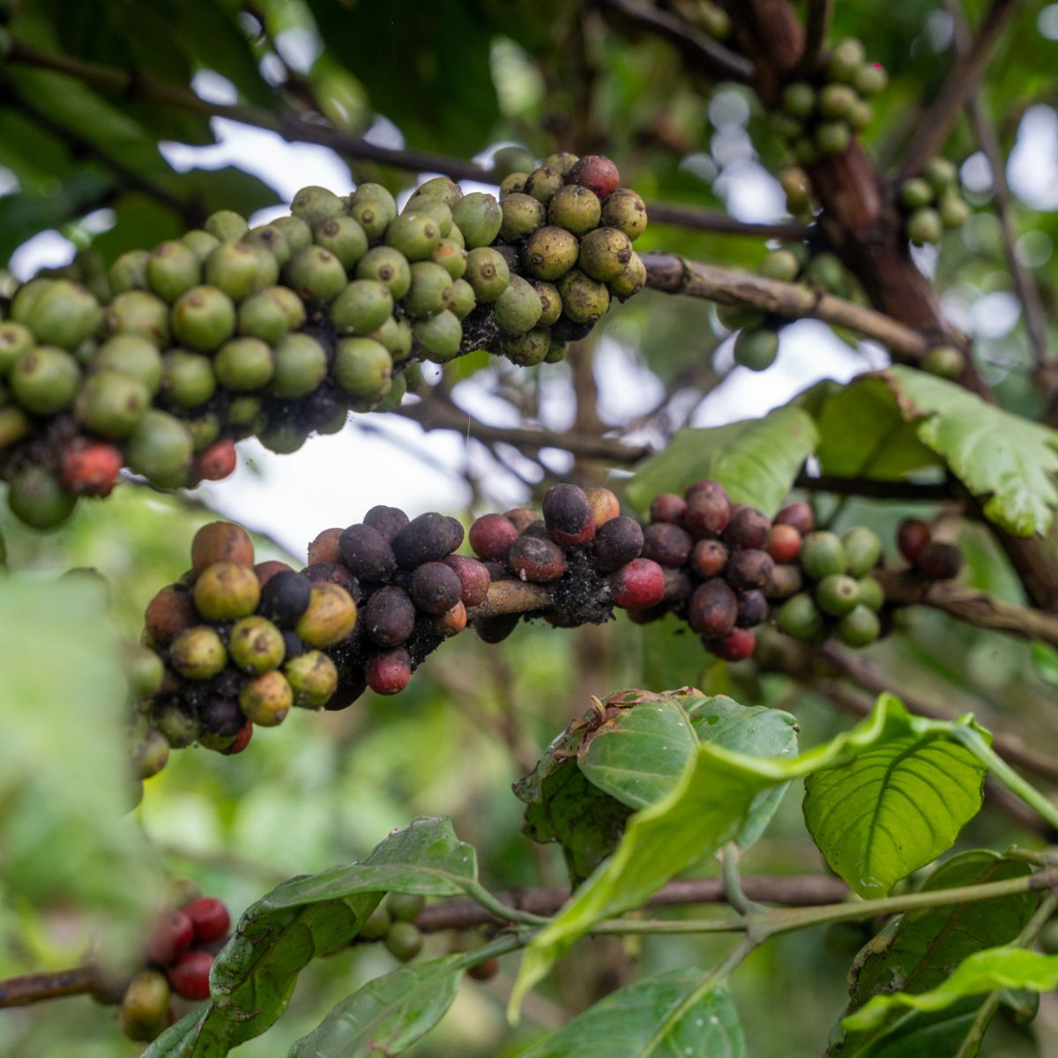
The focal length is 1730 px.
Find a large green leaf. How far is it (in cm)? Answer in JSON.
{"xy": [700, 825], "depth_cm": 36.1}
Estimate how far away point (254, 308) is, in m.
0.359
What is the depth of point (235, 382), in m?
0.356
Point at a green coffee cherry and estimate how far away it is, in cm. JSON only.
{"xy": [160, 449], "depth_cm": 34.4}
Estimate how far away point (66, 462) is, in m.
0.340
